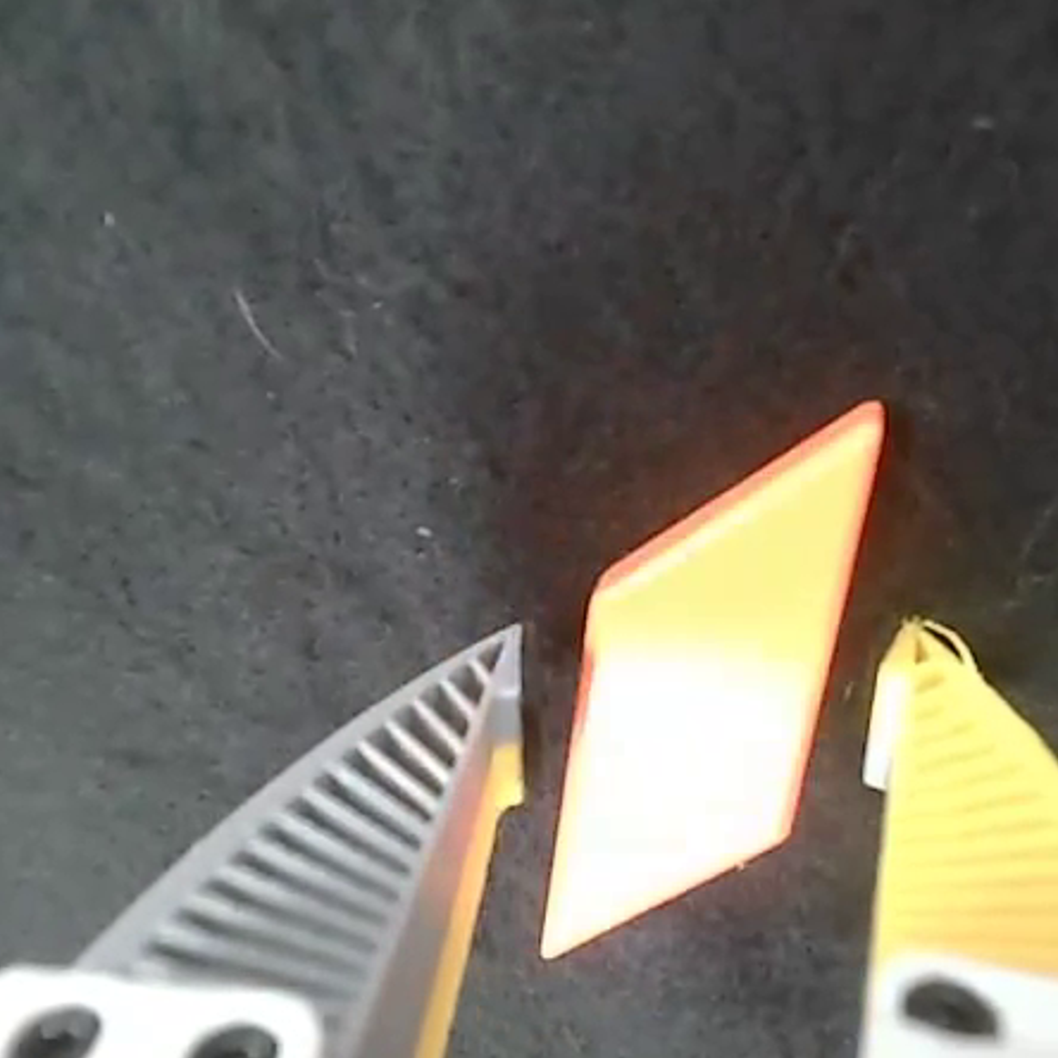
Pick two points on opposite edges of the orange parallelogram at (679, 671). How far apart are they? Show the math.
True size ≈ 2.7 cm
Edge pixels: (585, 650), (820, 704)
Apparent size = √((820 - 585)² + (704 - 650)²) = 241 px
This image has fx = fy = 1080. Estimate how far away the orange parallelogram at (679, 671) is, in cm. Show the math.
Distance = focal length × true size / apparent size = 1080 × 2.7 / 241 = 12.1 cm
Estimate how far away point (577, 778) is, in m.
0.130
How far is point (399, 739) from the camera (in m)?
0.106
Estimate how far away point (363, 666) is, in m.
0.132
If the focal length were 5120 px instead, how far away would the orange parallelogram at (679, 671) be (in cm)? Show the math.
Distance = focal length × true size / apparent size = 5120 × 2.7 / 241 = 57.4 cm
